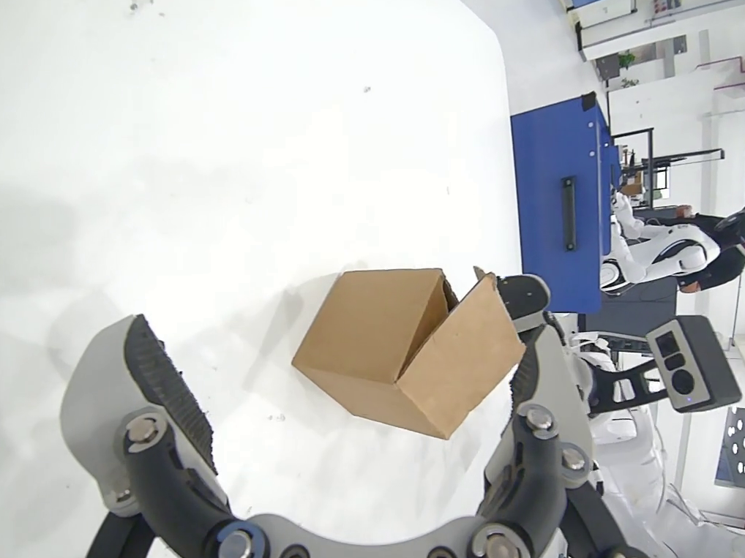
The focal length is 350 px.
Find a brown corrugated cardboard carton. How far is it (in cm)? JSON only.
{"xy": [390, 344], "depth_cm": 18.6}
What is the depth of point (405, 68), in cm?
32.1
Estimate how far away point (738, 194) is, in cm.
447.8
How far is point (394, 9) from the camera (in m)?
0.304
